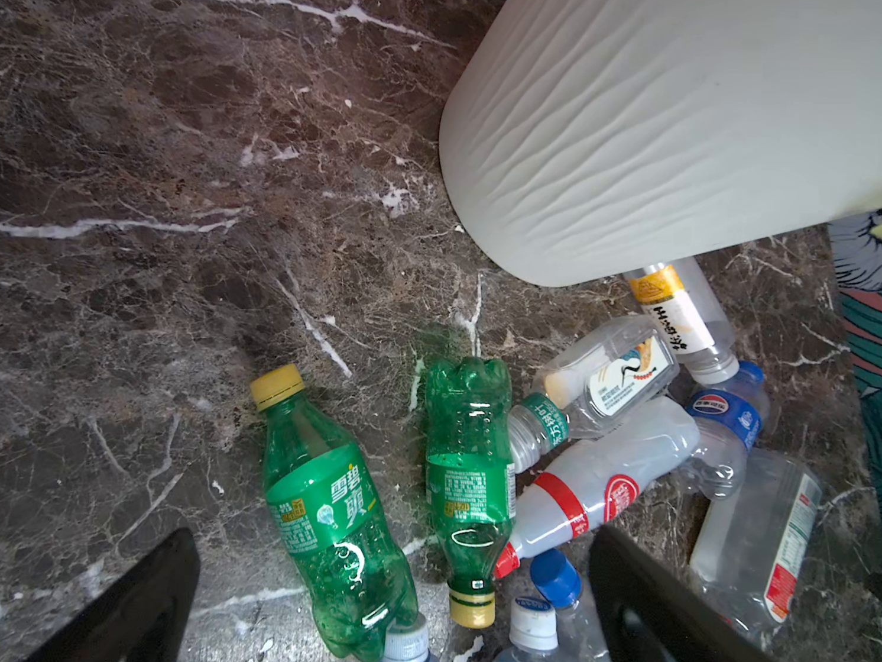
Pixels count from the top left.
- Horizontal direction for moving the blue label at pixel (715, 404) to the small green bottle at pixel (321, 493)? (left/right)
Answer in JSON.
- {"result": "left"}
- In camera terms, the target is the yellow label at pixel (656, 286): what left/right, up/down and forward/back move should the blue label at pixel (715, 404) make to get there? In centimetres, please. Count right and down and forward as positive. Answer in JSON.
- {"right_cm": -5, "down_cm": -11, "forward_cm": 0}
- Moving the yellow label at pixel (656, 286) toward the small green bottle: up or down, as seen in the picture? Answer in JSON.
- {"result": "down"}
- How does the blue label at pixel (715, 404) compare with the small green bottle in distance from the camera? Answer closer or farther. Answer in JSON.
- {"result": "farther"}
